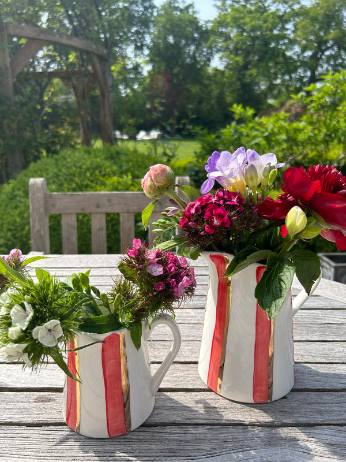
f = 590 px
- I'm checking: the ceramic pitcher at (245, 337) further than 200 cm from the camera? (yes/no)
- no
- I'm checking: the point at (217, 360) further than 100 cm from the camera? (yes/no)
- no
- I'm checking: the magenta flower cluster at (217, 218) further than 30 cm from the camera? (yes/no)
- yes
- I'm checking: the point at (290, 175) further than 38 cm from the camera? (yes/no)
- yes
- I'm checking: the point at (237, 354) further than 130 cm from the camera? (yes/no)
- no
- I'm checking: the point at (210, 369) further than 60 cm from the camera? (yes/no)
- yes
